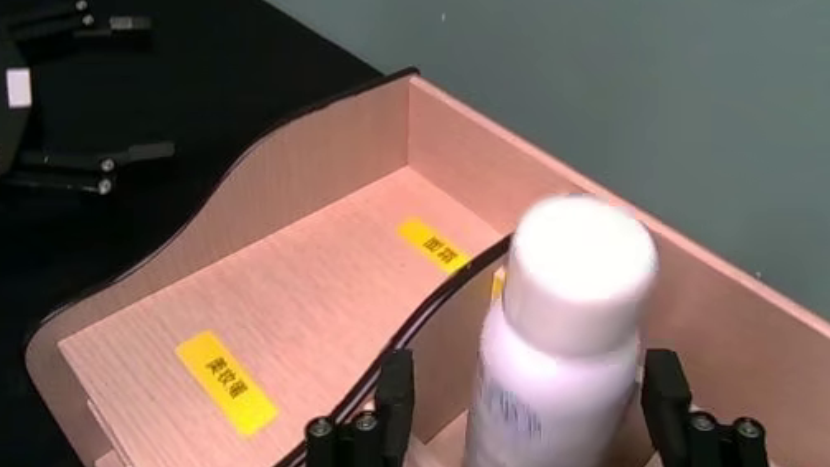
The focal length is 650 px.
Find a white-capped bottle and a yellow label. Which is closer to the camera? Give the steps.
White-capped bottle: at (560, 335), depth ≈ 15.1 cm
Yellow label: at (203, 355), depth ≈ 24.1 cm
Comparison: 15.1 < 24.1
Answer: white-capped bottle
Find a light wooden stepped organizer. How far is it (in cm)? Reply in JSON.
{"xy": [296, 266], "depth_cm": 28.1}
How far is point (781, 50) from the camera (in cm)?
34.2
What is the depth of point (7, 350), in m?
0.33
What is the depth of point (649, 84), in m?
0.41
